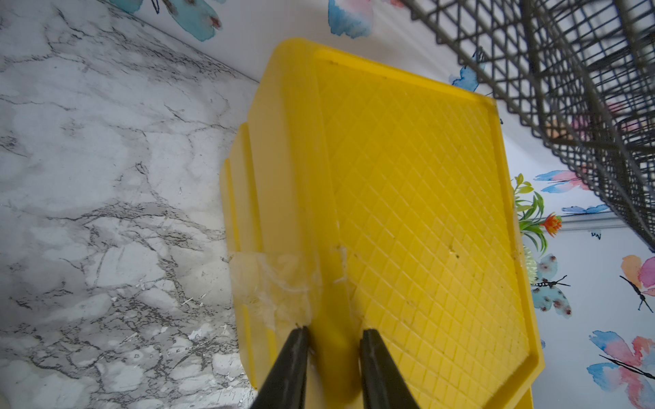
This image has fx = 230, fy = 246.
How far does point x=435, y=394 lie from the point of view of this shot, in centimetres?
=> 10.7 cm
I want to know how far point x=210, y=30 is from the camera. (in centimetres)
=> 26.2 cm
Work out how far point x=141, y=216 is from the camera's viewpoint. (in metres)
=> 0.236 m
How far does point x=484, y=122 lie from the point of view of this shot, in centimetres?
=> 16.0 cm
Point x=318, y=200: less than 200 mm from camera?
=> Yes
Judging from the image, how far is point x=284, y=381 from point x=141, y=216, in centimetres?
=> 25.2 cm
